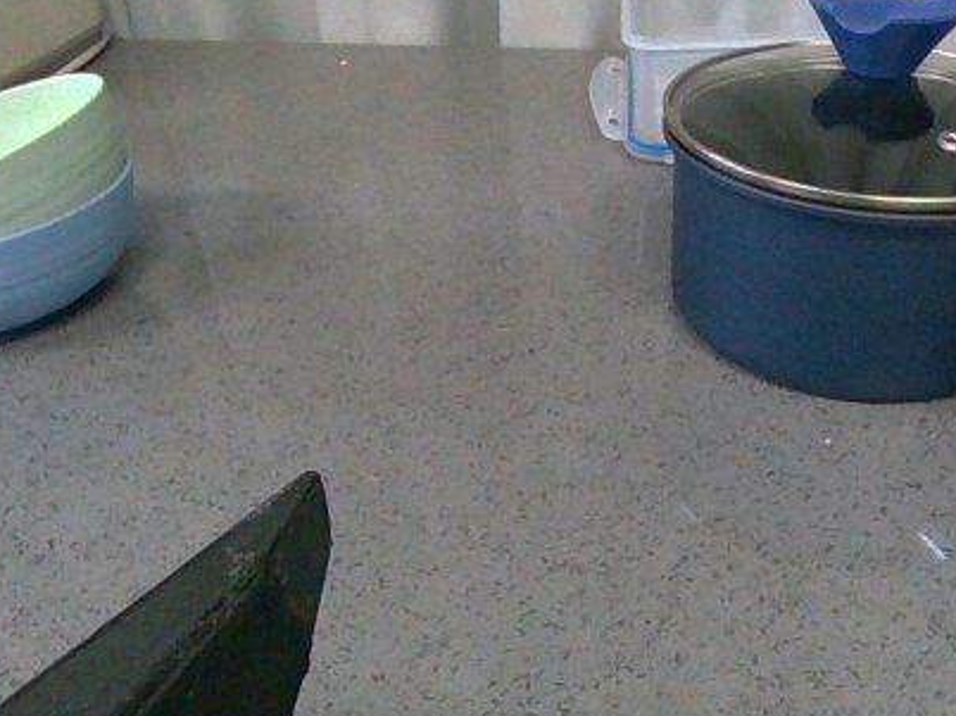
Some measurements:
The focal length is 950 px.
Q: How deep is the blue knob relative to the fingertips, in the gripper's pointing direction?
A. 26 centimeters
B. 52 centimeters
A: A
Q: do i go right to grab the blue knob?
A. No
B. Yes
A: B
